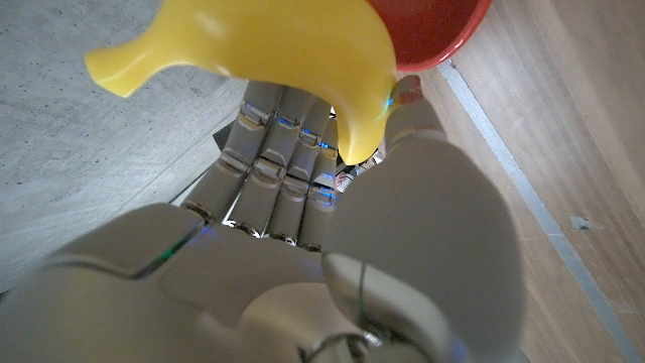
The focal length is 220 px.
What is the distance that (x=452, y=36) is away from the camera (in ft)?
0.490

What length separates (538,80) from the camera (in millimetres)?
168

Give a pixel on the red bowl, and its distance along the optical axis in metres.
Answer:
(438, 35), 0.165 metres

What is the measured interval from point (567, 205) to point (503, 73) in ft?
0.454

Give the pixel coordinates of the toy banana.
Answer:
(253,45)

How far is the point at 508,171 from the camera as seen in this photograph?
245 millimetres

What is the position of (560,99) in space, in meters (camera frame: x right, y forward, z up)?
(0.179, 0.165, 0.060)

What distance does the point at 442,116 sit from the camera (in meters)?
0.270

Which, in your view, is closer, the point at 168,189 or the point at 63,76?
the point at 63,76

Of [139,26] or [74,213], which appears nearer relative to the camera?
[139,26]

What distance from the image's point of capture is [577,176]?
0.191 metres

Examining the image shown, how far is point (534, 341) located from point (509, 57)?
0.593 meters

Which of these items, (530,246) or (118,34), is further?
(118,34)

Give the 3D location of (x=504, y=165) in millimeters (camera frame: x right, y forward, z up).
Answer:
(205, 245, 21)

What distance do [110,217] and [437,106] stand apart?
1.708 m

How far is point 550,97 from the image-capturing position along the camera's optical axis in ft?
0.555

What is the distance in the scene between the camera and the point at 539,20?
14.7 centimetres

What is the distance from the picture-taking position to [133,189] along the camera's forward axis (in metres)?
1.216

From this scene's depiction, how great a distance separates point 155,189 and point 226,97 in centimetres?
81.9
